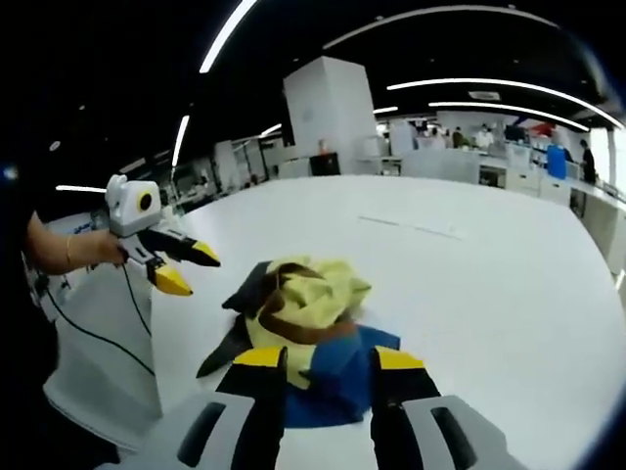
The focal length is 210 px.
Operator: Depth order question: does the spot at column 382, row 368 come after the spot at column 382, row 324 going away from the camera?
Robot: no
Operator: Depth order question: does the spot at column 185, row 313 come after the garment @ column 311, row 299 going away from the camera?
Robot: yes
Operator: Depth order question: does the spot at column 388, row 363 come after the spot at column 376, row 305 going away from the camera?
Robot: no
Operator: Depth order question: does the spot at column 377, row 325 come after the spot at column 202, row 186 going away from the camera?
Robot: no
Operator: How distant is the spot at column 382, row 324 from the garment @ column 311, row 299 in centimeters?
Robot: about 9.2 cm
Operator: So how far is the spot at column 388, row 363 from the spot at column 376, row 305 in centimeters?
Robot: about 18.2 cm
